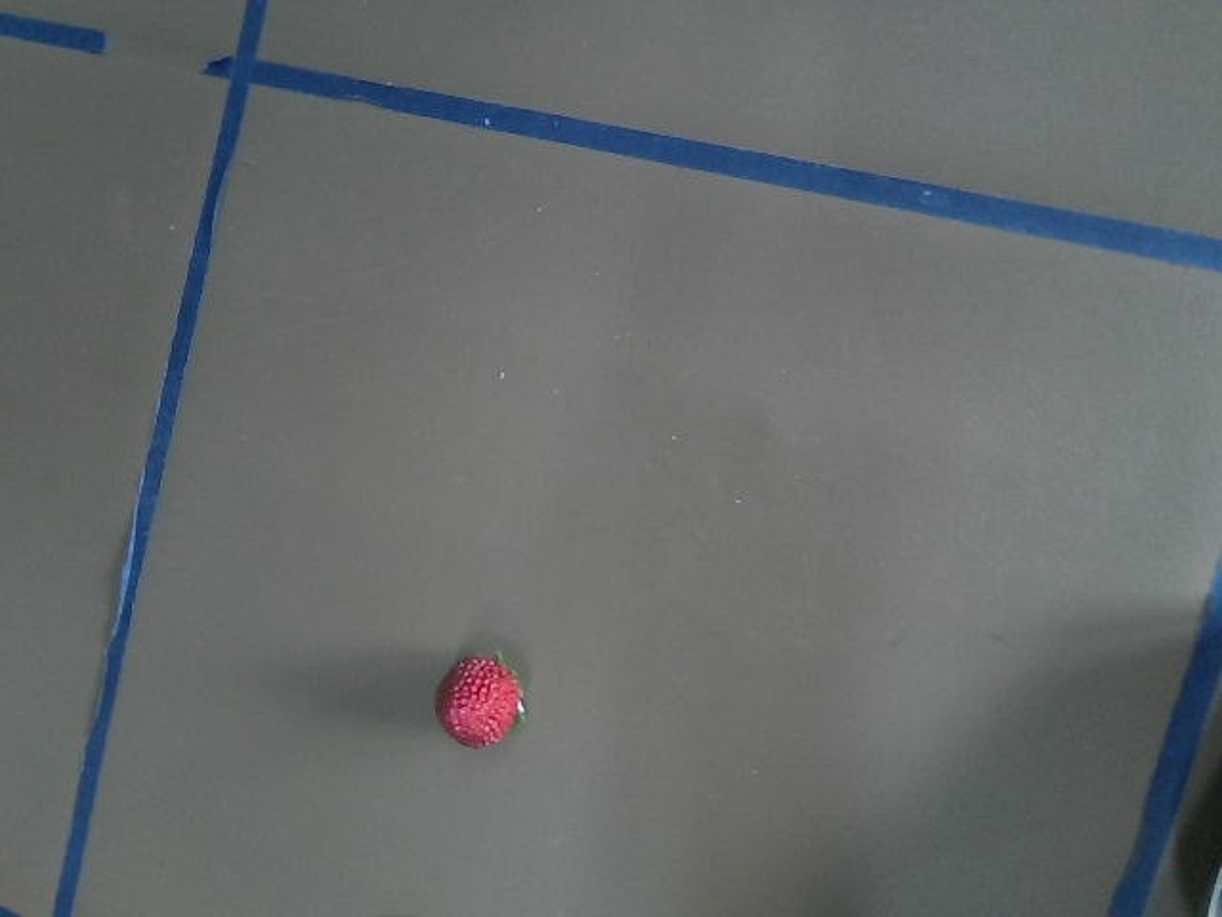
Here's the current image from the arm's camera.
how wide would u say the strawberry is
1: 1.2 inches
2: 3.1 inches
3: 1.9 inches
4: 0.8 inches
1
If I'm looking through this camera, how far away is the strawberry?
1: 12.4 inches
2: 5.8 inches
3: 2.7 inches
1
